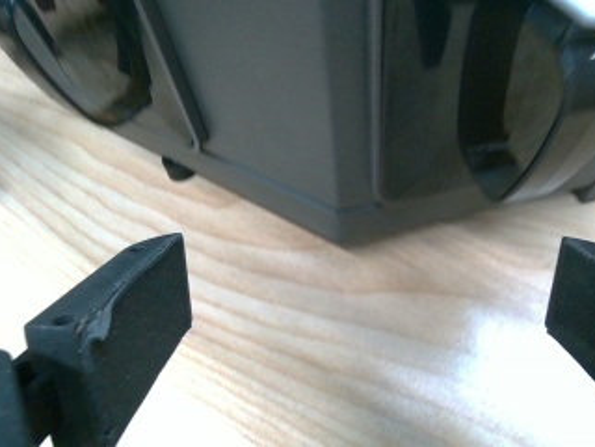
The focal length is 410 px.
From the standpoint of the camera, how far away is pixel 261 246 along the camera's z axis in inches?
8.39

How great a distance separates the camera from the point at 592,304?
7.7cm

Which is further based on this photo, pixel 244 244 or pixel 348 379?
pixel 244 244

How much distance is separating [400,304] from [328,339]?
0.04 meters

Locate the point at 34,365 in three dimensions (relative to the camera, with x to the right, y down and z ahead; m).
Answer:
(-0.039, 0.021, 0.063)

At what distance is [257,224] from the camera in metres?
0.22

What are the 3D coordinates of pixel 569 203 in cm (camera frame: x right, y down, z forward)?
(14.1, -1.0, 19.7)

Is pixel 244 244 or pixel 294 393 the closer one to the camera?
pixel 294 393

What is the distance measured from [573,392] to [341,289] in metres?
0.10

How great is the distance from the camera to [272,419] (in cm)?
16.3

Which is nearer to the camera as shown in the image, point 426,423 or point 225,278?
point 426,423

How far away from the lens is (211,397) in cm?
17.2

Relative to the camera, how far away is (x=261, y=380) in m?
0.17

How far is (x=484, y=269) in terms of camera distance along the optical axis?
0.18 meters

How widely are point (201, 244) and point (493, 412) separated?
0.514 feet

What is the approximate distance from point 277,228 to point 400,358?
9.2 centimetres

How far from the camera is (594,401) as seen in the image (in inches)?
5.77
